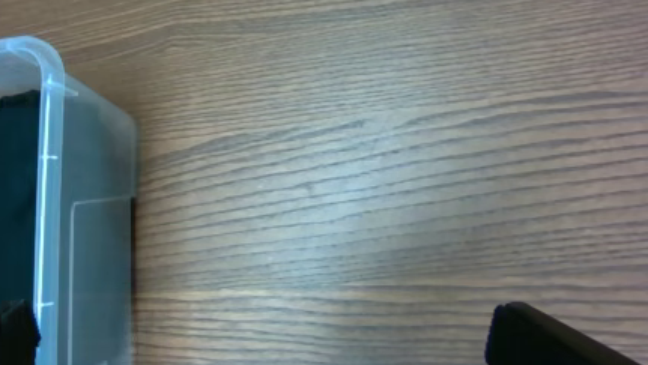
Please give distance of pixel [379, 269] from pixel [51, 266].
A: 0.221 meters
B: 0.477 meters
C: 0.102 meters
A
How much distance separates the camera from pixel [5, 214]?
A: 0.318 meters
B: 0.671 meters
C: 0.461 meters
A
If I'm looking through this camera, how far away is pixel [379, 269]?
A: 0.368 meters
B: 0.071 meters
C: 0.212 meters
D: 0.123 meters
A
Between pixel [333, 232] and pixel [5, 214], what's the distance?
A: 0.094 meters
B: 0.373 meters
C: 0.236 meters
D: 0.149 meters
C
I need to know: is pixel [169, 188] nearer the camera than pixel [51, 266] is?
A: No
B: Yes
A
